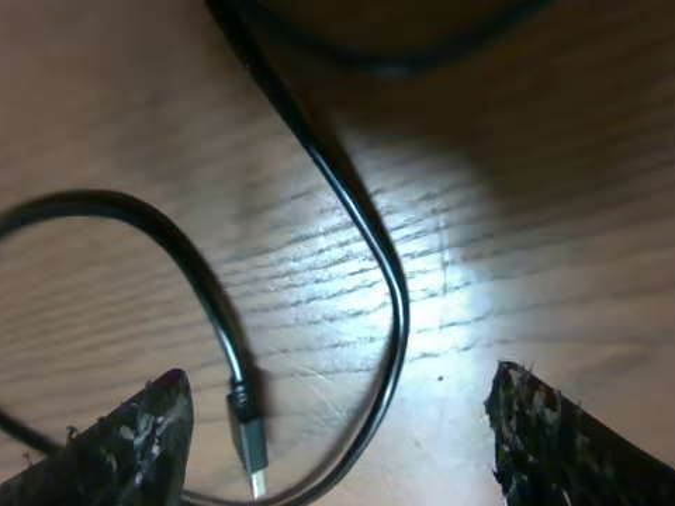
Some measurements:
[request] What is the distance between the camera and the surface at [446, 38]?
[reply] It's roughly 9.2 centimetres from the lens.
[request] What is the distance between the camera and the surface at [52, 207]?
[reply] It's roughly 11.8 centimetres from the lens.
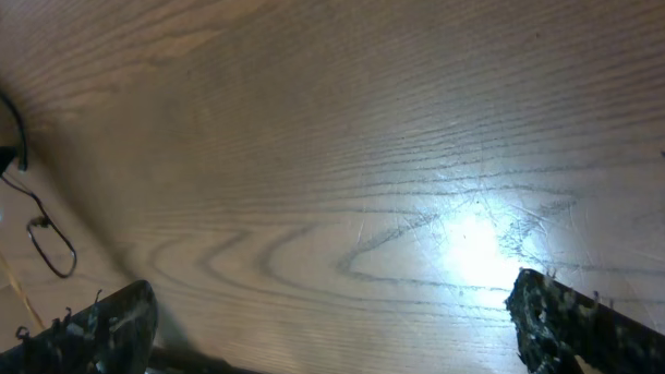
[request] What is the distance between the camera and the surface at [131, 118]?
[reply] It's roughly 38.3 centimetres from the lens.
[request] What is the distance between the camera and the surface at [77, 131]?
[reply] It's roughly 44.2 centimetres from the lens.
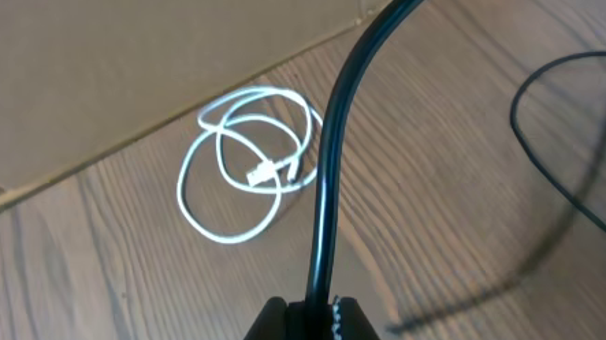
[request] What is the distance between the camera and the surface at [80, 82]?
[reply] It's roughly 36.1 centimetres from the lens.
[request] What is the distance between the camera and the surface at [368, 4]?
[reply] It's roughly 44.2 centimetres from the lens.
